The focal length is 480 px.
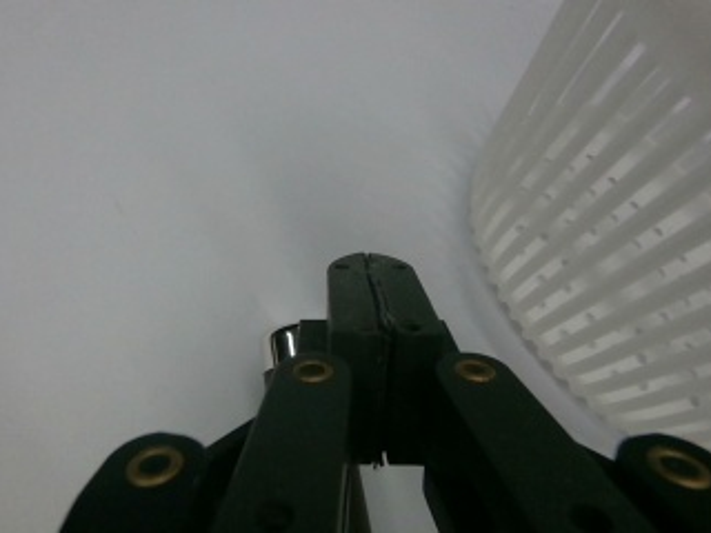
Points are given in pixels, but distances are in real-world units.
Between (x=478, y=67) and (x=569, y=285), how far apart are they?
0.373 ft

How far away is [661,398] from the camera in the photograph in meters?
0.115

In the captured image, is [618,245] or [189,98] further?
[189,98]

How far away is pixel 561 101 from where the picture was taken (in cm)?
10.5

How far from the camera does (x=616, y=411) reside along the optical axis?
0.429 feet

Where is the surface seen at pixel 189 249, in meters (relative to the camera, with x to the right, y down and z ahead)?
(-0.049, -0.005, 0.139)

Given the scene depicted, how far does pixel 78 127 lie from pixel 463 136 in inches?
5.16

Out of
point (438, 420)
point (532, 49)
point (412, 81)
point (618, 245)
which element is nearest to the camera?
point (438, 420)

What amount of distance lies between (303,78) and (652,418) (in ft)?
0.492

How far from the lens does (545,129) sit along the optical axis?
0.366 ft

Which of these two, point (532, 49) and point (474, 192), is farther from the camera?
point (532, 49)

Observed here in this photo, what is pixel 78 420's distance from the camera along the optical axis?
0.374 feet

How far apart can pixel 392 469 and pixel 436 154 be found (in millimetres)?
105

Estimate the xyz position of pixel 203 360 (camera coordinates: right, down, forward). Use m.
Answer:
(-0.041, 0.025, 0.126)

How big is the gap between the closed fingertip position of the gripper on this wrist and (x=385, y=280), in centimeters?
2.7

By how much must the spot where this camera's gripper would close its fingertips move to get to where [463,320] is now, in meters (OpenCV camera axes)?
(0.030, 0.010, 0.033)

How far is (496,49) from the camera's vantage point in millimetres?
203

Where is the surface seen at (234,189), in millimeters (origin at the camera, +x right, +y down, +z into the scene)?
(-38, -24, 150)

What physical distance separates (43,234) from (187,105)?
6.3 centimetres

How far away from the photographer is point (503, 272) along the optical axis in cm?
14.1

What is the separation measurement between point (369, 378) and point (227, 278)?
0.074m

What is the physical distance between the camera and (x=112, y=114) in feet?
0.504

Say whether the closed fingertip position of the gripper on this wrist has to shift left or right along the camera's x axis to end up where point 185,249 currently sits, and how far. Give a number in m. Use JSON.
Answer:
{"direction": "left", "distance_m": 0.052}

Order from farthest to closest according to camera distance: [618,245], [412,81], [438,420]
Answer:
[412,81], [618,245], [438,420]

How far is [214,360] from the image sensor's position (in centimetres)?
12.7

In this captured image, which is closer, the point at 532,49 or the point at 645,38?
the point at 645,38

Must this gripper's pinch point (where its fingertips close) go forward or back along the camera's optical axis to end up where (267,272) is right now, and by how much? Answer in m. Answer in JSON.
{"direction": "forward", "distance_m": 0.028}
